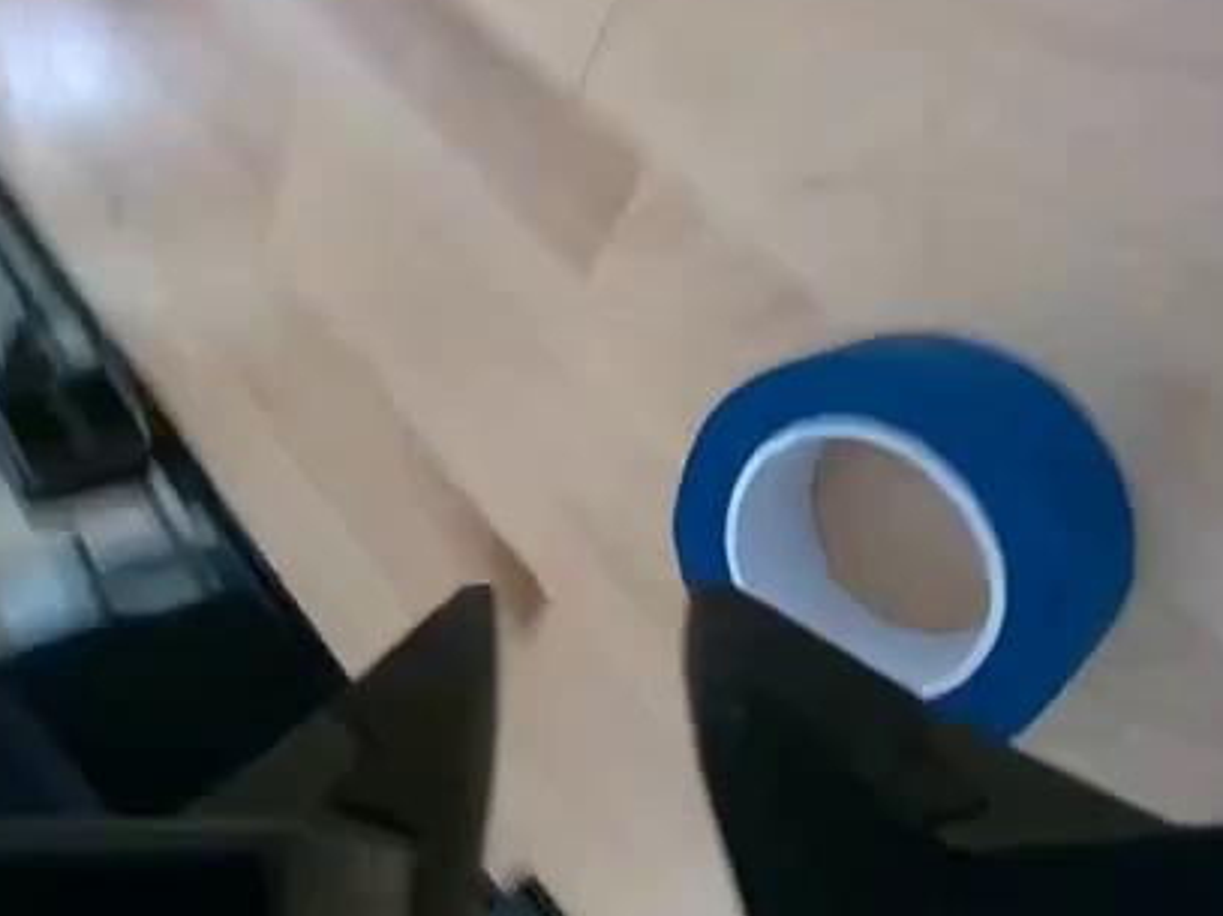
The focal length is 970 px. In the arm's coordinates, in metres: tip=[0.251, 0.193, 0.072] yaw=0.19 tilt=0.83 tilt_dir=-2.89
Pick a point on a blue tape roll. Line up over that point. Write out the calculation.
Blue tape roll: pixel (914, 391)
Going straight down, the gripper lands at: (913, 440)
Gap right in the picture ~ 0.007 m
Gap up in the picture ~ 0.015 m
Picture right, in the arm's axes = (cos(yaw), sin(yaw)) = (cos(0.19), sin(0.19)) = (0.982, 0.189)
Picture up, in the arm's axes = (-sin(yaw), cos(yaw)) = (-0.189, 0.982)
Move = gap right * picture right + gap up * picture up = 0.007 * (0.982, 0.189) + 0.015 * (-0.189, 0.982) = (0.004, 0.016) m
New position = tip + move = (0.251, 0.193) + (0.004, 0.016) = (0.255, 0.209) m
Length of the move = sqrt(0.004**2 + 0.016**2) = 0.016 m
Lined up already (within 0.02 m)? 0.016 < 0.02, so yes
